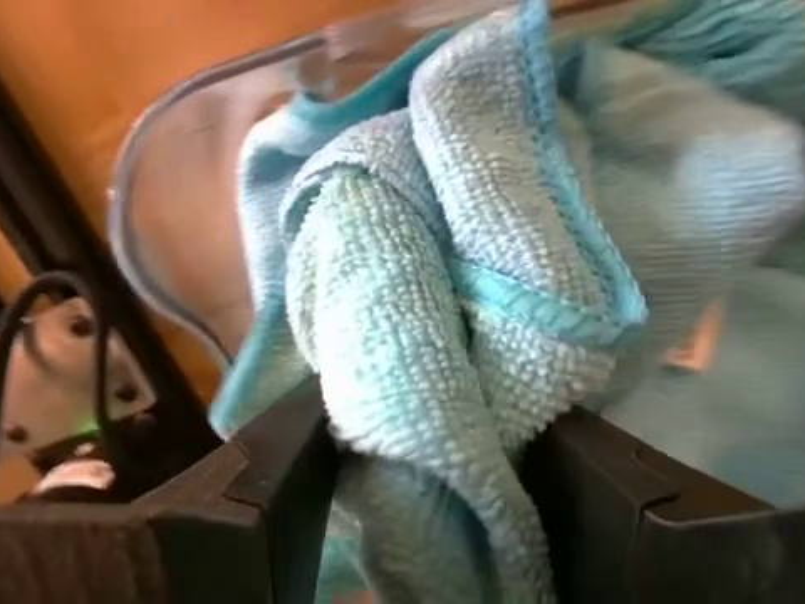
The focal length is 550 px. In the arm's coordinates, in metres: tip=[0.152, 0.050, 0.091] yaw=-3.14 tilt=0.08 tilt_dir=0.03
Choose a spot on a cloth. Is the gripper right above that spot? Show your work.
Cloth: at (436, 296)
Spot straight below the gripper: (426, 401)
Offset right in the image ≈ 0.001 m
Offset up in the image ≈ 0.028 m
Image right, in the arm's axes = (cos(yaw), sin(yaw)) = (cos(-3.14), sin(-3.14)) = (-1.000, -0.002)
Image up, in the arm's axes = (-sin(yaw), cos(yaw)) = (0.002, -1.000)
Move = offset right × image right + offset up × image up = 0.001 × (-1.000, -0.002) + 0.028 × (0.002, -1.000) = (-0.001, -0.028) m
Goal = tip + move = (0.152, 0.050) + (-0.001, -0.028) = (0.151, 0.022) m
Length of the move = √((-0.001)² + (-0.028)²) = 0.028 m
Lined up (within 0.02 m)? 0.028 ≥ 0.02, so no
